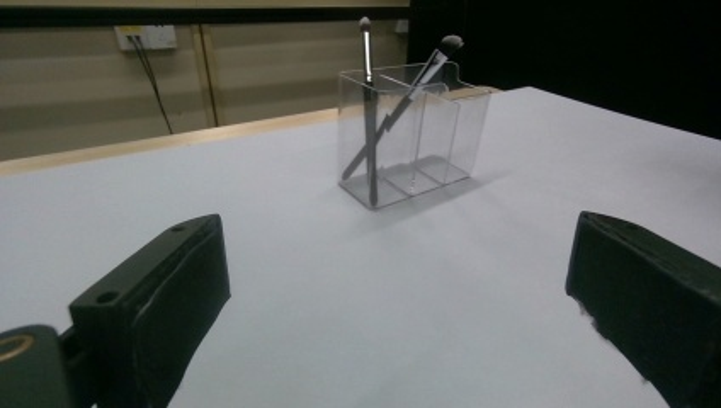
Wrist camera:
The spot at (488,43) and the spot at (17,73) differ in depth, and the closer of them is the spot at (17,73).
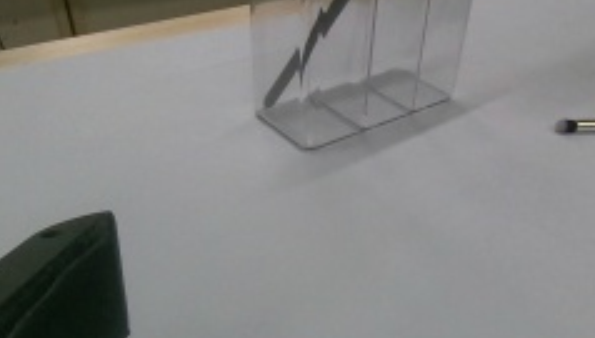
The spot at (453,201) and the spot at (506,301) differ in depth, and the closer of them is the spot at (506,301).
